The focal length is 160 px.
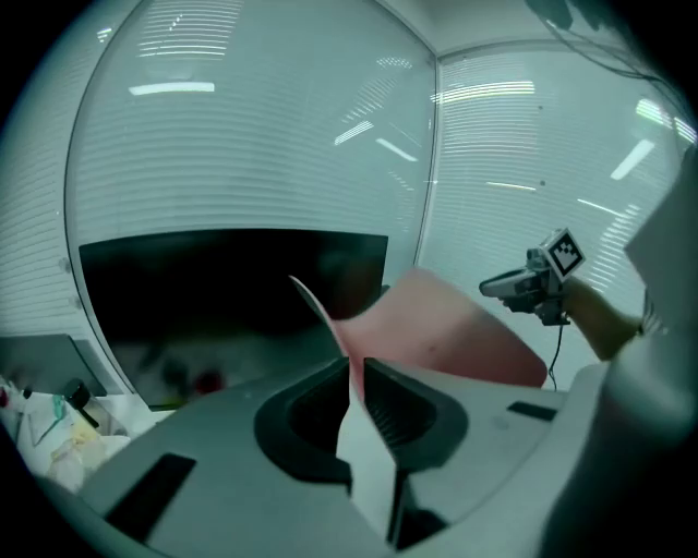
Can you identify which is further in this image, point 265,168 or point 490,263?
point 490,263

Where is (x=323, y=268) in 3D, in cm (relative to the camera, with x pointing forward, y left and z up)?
(31.4, 5.2, 1.9)

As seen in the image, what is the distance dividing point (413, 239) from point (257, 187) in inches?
27.14

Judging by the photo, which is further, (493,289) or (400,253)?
(400,253)

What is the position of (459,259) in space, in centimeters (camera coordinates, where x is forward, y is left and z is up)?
(66.9, -49.8, 8.5)

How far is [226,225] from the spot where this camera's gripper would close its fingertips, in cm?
40.2

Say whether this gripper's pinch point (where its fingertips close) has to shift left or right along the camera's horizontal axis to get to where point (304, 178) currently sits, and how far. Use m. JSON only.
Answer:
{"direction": "left", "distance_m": 0.128}

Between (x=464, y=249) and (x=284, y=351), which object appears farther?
(x=464, y=249)

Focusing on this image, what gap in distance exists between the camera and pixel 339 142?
0.400m

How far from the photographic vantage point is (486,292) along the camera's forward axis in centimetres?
24.5

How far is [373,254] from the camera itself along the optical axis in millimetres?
377

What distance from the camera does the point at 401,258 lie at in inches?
29.92

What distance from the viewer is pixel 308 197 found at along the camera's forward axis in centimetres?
41.4

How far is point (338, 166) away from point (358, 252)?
29.0 centimetres

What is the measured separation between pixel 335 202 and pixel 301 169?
135mm

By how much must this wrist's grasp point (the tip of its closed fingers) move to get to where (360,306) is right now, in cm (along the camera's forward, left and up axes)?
(29.7, -1.7, -1.7)

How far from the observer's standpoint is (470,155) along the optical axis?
1.747 feet

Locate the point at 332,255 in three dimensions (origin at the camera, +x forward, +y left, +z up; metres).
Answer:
(0.316, 0.035, 0.045)

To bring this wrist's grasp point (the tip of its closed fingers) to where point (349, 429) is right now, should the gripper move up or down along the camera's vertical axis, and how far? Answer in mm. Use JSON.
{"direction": "down", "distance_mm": 348}

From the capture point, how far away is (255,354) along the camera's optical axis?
279mm

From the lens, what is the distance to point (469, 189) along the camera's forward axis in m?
0.577

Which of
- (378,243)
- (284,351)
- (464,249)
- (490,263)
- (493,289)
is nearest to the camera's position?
(493,289)

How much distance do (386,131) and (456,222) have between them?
485 mm

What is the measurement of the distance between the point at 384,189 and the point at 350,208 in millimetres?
171

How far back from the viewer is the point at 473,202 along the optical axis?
57.6cm

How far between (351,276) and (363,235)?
0.300ft

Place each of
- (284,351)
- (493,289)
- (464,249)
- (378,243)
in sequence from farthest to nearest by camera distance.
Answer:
(464,249) > (378,243) > (284,351) > (493,289)
